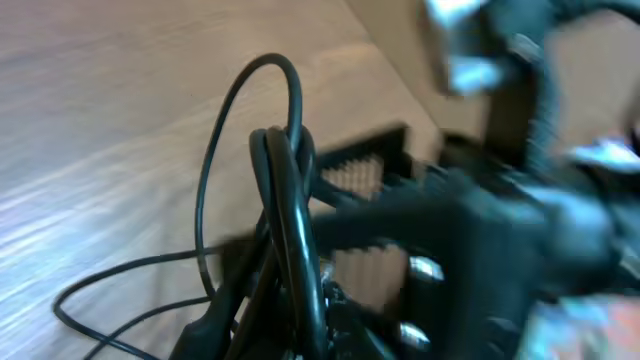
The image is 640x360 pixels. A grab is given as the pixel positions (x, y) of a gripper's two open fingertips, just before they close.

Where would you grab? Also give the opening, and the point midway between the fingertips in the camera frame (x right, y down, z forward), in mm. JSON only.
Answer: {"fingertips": [[213, 101], [235, 114]], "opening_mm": 31, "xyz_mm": [-125, -94, 421]}

